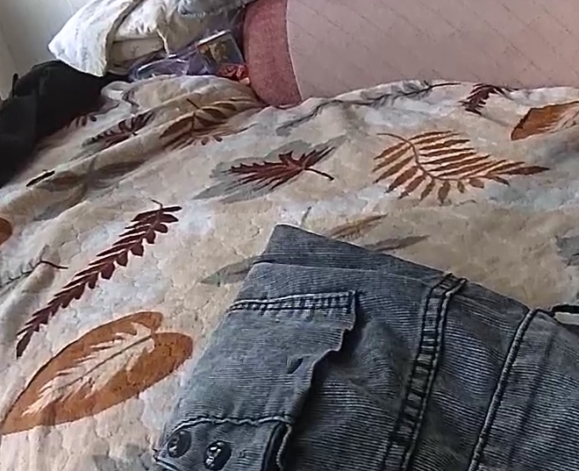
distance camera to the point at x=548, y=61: 62.9 cm.
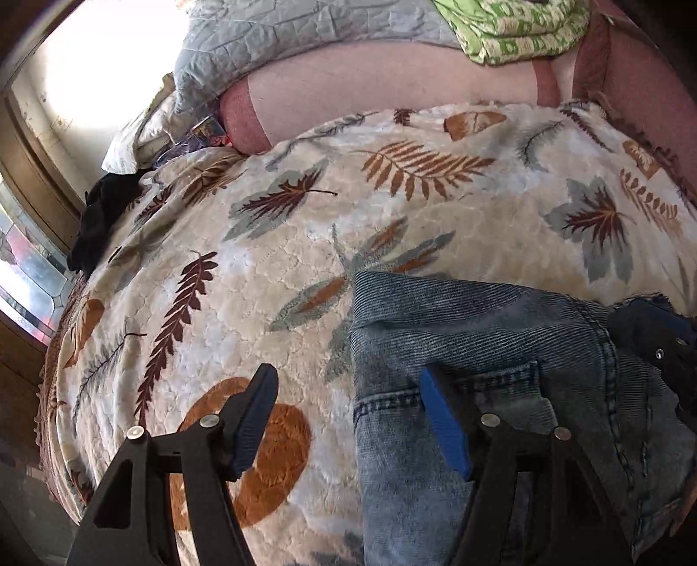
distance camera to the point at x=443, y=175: 26.1 cm.
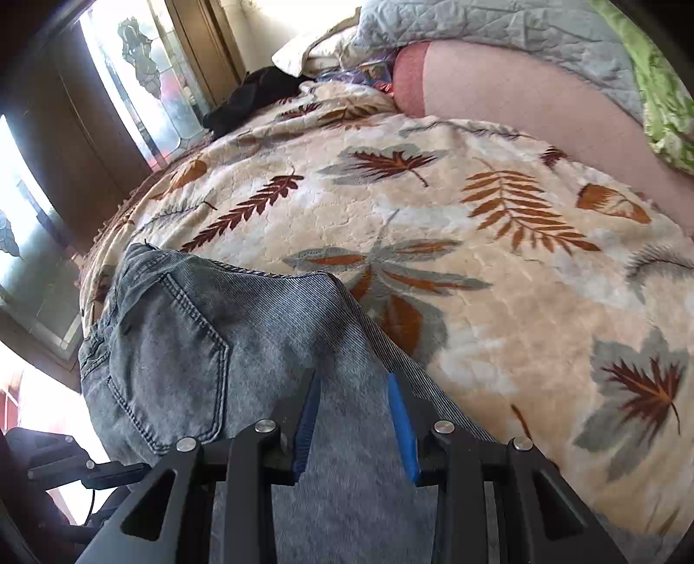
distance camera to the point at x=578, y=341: 14.4 cm.
